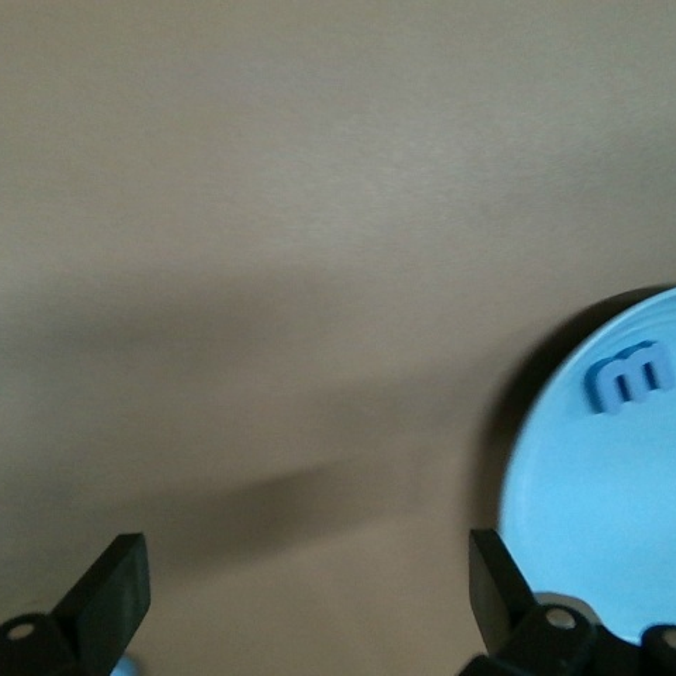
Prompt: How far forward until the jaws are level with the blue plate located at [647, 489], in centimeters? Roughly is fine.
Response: roughly 9 cm

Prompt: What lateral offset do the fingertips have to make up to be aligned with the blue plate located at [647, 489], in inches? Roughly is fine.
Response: right 6 in

